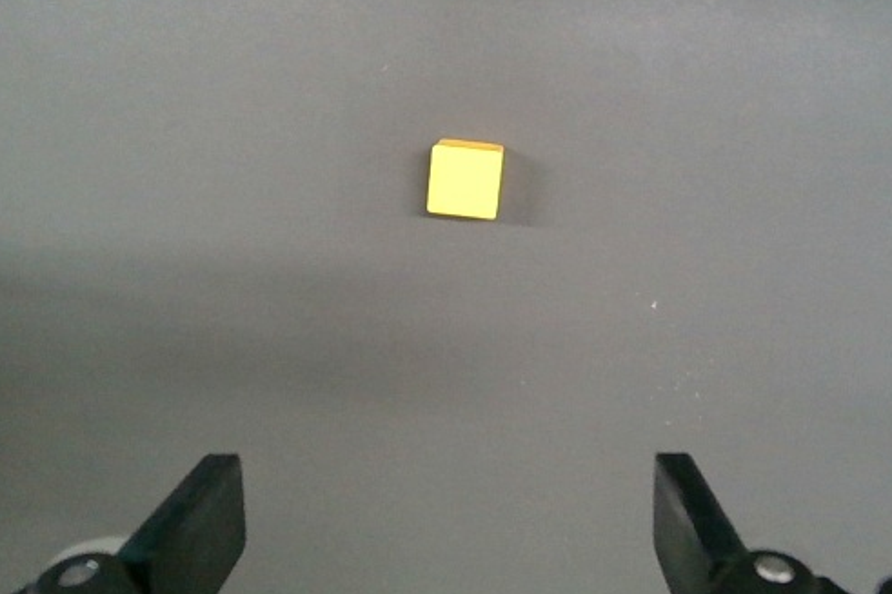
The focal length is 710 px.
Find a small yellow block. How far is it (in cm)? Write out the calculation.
Location: (465, 168)
Endpoints: (461, 215), (468, 142)
Size in pixels = √((468 - 461)² + (215 - 142)²) = 73 px
True size ≈ 5.3 cm
Distance from the camera = focal length · true size / size in pixels = 710 · 5.3 / 73 = 51.5 cm
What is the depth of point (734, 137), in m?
0.542
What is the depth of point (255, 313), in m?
0.585
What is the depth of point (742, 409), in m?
0.585
